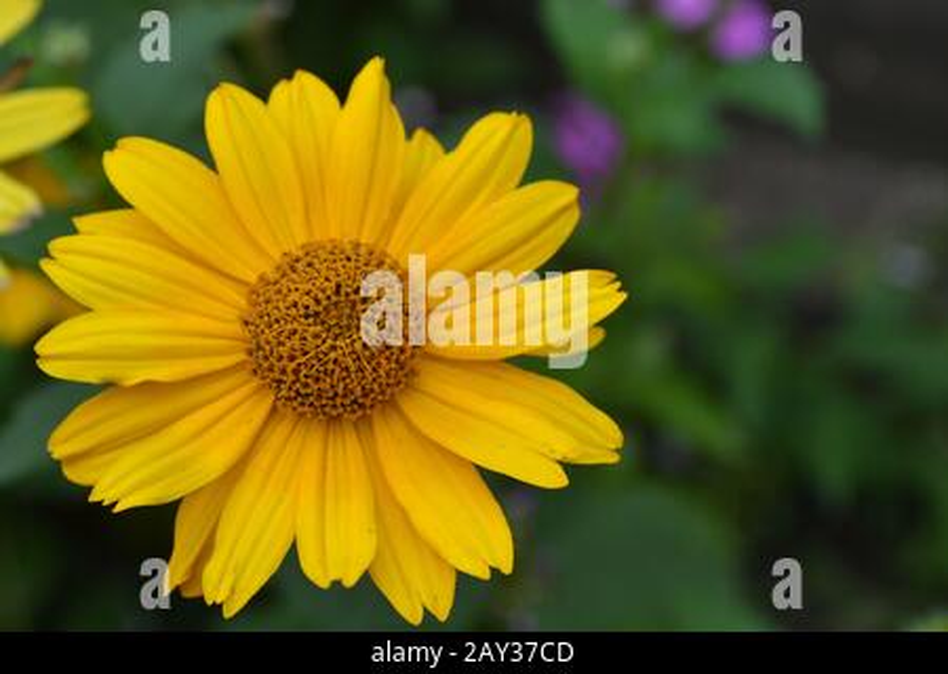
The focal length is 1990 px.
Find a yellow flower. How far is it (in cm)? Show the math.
Position in the image: (298, 350)
Opposite edges: (108, 152), (512, 548)
Apparent size = √((512 - 108)² + (548 - 152)²) = 566 px
Physical size ≈ 6.4 cm
Distance from the camera = focal length × physical size / apparent size = 1990 × 6.4 / 566 = 22.5 cm
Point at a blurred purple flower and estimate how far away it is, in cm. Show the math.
Position in the image: (586, 140)
Opposite edges: (567, 93), (603, 182)
Apparent size = √((603 - 567)² + (182 - 93)²) = 96 px
Physical size ≈ 1.7 cm
Distance from the camera = focal length × physical size / apparent size = 1990 × 1.7 / 96 = 35.2 cm
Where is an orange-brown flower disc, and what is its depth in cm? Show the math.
Position in the image: (325, 331)
Opposite edges: (306, 245), (344, 418)
Apparent size = √((344 - 306)² + (418 - 245)²) = 177 px
Physical size ≈ 2.0 cm
Distance from the camera = focal length × physical size / apparent size = 1990 × 2.0 / 177 = 22.5 cm
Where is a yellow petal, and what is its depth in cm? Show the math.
Position in the image: (140, 346)
Opposite edges: (36, 350), (245, 342)
Apparent size = √((245 - 36)² + (350 - 342)²) = 209 px
Physical size ≈ 2.3 cm
Distance from the camera = focal length × physical size / apparent size = 1990 × 2.3 / 209 = 21.9 cm
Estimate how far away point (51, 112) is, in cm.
24.3
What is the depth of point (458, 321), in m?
0.227
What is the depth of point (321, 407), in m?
0.228
